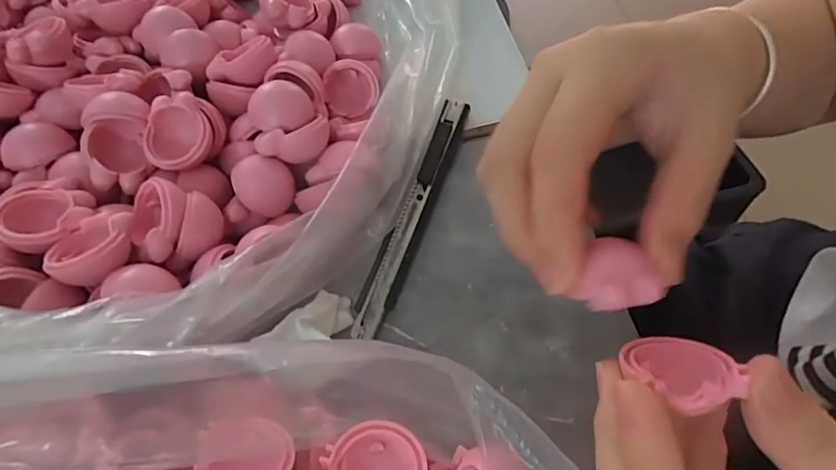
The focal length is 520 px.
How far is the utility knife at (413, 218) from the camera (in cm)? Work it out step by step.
Edge pixels: (464, 103), (359, 338)
Actual span across the line of sight ≈ 12.2 cm
Span in the image = √((464 - 359)² + (338 - 103)²) = 257 px
Depth = focal length · actual span / span in the image = 520 · 12.2 / 257 = 24.7 cm
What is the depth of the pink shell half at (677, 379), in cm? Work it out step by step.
Edge pixels: (634, 339), (729, 401)
Actual span across the line of sight ≈ 3.2 cm
Span in the image = √((729 - 634)² + (401 - 339)²) = 113 px
Depth = focal length · actual span / span in the image = 520 · 3.2 / 113 = 14.7 cm
